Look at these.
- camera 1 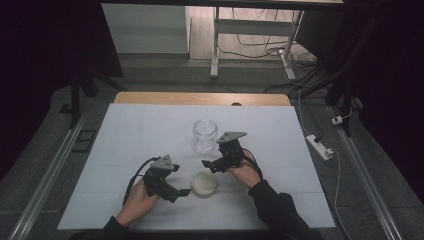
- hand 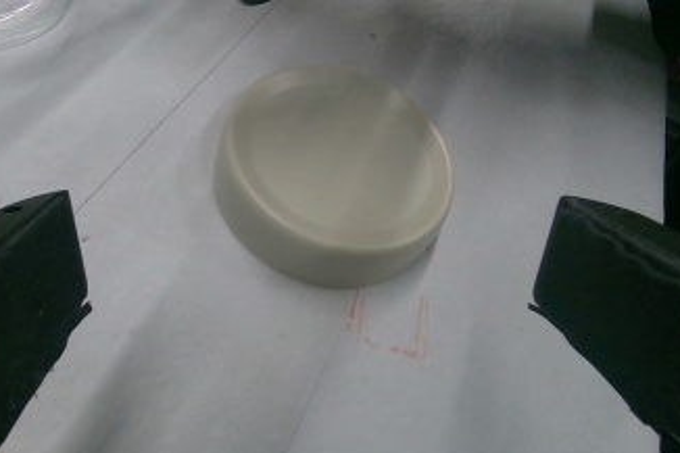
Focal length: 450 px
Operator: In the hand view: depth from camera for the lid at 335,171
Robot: 149 millimeters
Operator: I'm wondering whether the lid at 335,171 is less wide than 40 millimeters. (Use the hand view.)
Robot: no
